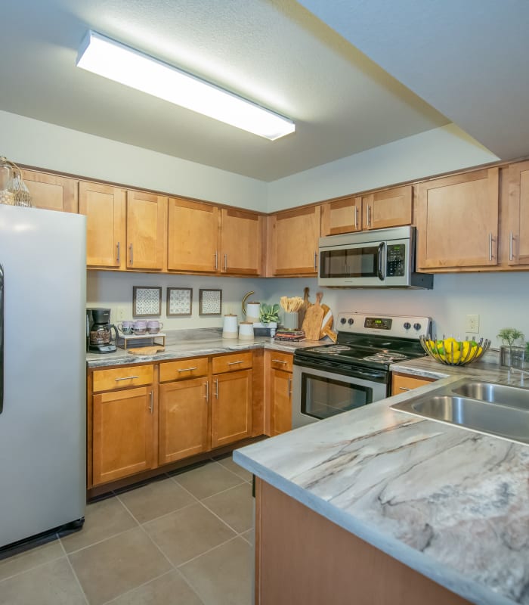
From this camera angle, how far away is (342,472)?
862 mm

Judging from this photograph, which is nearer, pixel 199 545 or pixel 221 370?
pixel 199 545

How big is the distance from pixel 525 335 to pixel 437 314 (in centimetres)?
55

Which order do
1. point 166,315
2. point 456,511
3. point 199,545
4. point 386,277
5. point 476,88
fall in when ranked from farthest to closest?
point 166,315, point 386,277, point 199,545, point 476,88, point 456,511

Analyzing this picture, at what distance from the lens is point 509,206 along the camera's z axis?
2.12 meters

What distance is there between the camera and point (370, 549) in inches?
29.6

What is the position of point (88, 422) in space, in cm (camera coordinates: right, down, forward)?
(-108, 73, 229)

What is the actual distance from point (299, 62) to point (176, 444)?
2446mm

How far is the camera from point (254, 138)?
2.61 m

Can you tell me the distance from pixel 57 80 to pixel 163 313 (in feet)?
5.88

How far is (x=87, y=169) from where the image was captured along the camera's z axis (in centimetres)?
258

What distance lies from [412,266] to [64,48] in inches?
88.2

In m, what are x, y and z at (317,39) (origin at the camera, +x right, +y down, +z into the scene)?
(0.22, -1.12, 1.60)

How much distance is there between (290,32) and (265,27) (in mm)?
105

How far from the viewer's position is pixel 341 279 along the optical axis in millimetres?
2885

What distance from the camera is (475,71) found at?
4.42 feet

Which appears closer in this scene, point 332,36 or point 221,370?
point 332,36

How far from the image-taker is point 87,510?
2254mm

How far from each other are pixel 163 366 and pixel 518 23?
2425 millimetres

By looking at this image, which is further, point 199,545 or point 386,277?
point 386,277

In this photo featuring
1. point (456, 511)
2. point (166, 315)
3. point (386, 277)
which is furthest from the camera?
point (166, 315)

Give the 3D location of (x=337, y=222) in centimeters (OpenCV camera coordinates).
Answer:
(58, -64, 301)

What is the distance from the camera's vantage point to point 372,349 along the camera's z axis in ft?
9.32
